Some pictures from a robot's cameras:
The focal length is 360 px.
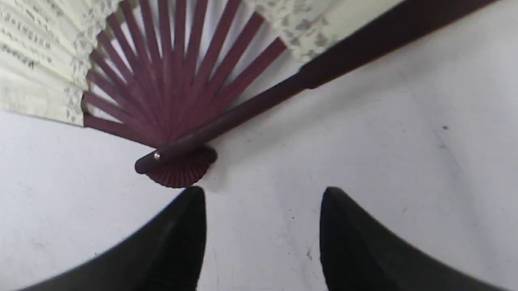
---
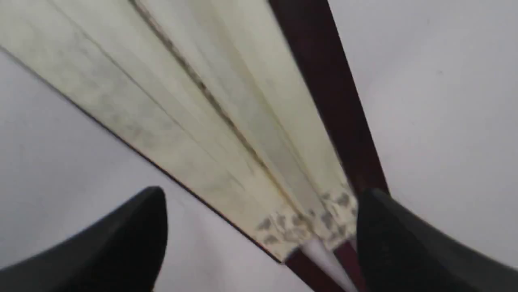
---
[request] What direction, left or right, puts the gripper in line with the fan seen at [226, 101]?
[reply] Left.
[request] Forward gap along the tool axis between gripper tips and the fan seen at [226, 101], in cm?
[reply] Around 5.2 centimeters.
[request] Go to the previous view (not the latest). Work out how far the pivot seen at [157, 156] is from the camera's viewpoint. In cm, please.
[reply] Around 23.2 centimeters.
